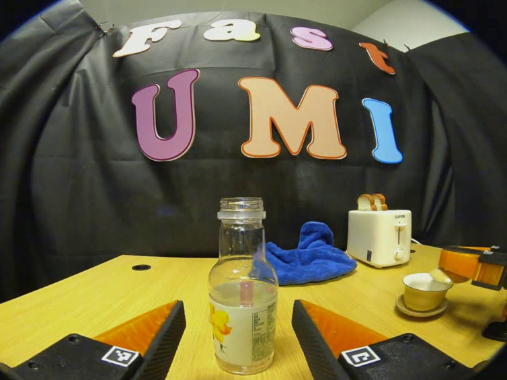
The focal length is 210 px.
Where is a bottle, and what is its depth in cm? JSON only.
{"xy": [243, 301], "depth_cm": 14.4}
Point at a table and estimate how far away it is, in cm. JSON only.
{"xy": [79, 301], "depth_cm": 27.5}
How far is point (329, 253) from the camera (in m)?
0.45
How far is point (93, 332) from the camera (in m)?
0.19
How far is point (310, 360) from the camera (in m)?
0.09
